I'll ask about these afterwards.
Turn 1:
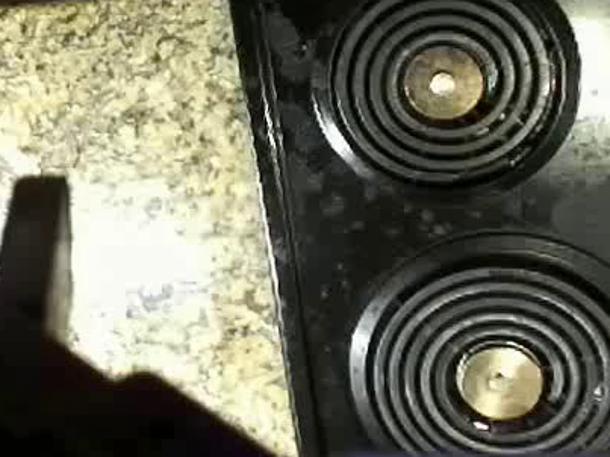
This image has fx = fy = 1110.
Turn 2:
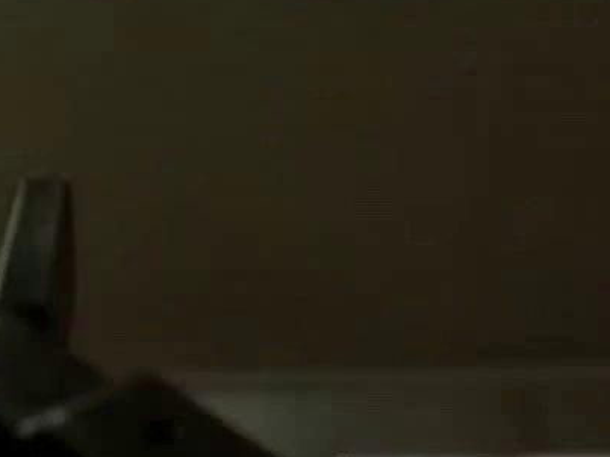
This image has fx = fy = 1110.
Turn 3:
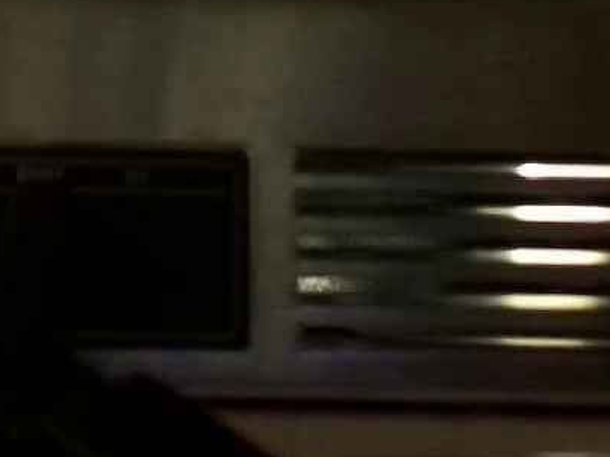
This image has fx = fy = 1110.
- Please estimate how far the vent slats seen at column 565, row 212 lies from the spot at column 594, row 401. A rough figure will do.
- That's roughly 1 inch.
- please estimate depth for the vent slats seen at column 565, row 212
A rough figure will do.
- It's 7 inches away.
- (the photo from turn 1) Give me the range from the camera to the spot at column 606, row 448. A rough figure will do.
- The spot at column 606, row 448 sits about 35 inches away.
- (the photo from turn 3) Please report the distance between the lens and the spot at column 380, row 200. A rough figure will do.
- The camera is 7 inches from the spot at column 380, row 200.
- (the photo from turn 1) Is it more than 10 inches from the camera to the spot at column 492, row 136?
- yes
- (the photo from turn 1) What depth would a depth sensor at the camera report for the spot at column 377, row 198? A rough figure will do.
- Its depth is about 33 inches.
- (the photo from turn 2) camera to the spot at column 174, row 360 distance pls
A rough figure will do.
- 13 inches or so.
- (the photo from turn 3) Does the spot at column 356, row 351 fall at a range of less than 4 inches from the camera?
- no
